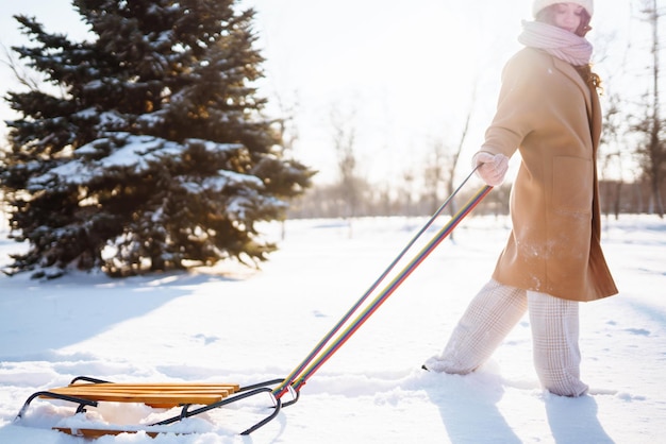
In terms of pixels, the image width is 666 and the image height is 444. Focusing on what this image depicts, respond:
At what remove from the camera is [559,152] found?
79.7 inches

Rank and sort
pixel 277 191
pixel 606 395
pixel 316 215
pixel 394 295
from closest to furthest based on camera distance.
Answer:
pixel 606 395
pixel 394 295
pixel 277 191
pixel 316 215

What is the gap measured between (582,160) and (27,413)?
285cm

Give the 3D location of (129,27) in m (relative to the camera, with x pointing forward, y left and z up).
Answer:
(7.76, 3.73, 3.58)

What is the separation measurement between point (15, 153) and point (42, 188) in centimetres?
266

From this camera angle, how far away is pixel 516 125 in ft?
6.64

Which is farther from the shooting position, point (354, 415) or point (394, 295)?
point (394, 295)

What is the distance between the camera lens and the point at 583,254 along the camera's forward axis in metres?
2.02

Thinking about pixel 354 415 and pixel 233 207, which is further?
pixel 233 207

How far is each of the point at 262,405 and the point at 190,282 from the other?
5.90 m

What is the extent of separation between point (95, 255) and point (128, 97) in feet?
10.4

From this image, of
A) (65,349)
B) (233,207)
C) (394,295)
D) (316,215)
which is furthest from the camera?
(316,215)

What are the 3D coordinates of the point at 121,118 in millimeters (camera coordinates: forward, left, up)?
(8016, 3996, 1963)

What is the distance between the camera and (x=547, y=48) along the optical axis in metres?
2.08

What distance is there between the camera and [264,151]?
30.5ft

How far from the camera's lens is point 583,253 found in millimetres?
2016

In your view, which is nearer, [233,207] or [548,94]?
[548,94]

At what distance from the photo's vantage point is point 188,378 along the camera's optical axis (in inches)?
104

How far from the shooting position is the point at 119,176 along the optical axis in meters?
7.40

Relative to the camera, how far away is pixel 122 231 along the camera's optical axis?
26.8 feet

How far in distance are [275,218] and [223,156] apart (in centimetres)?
158

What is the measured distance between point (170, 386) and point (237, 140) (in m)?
7.40

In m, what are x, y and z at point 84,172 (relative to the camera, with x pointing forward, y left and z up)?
(7.43, 4.35, 0.87)
